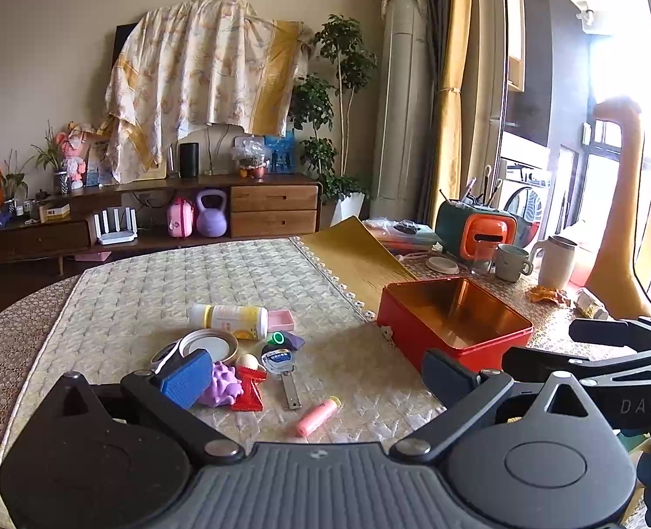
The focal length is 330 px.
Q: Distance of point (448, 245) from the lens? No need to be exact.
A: 81 cm
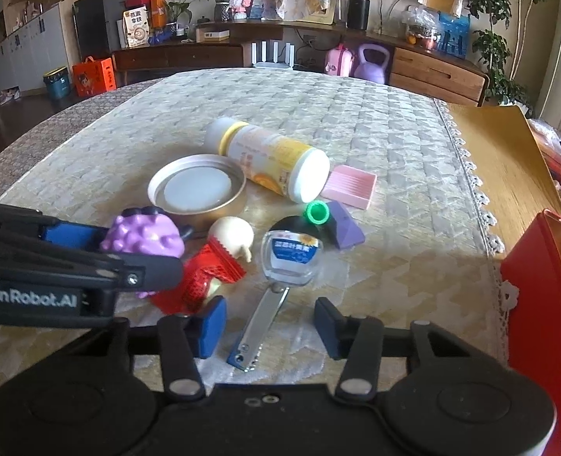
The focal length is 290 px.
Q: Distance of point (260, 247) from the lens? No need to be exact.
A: 20 cm
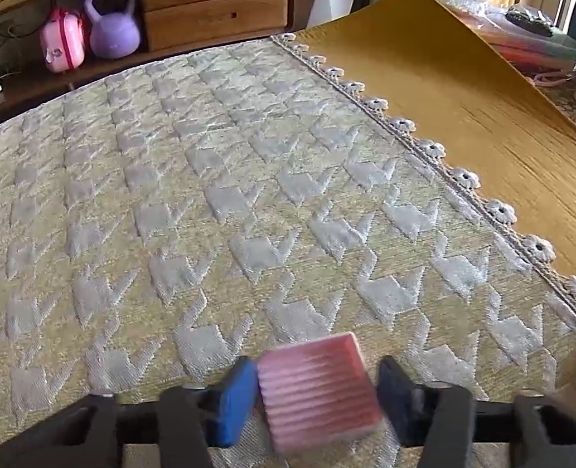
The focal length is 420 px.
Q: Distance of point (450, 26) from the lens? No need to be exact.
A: 38 cm
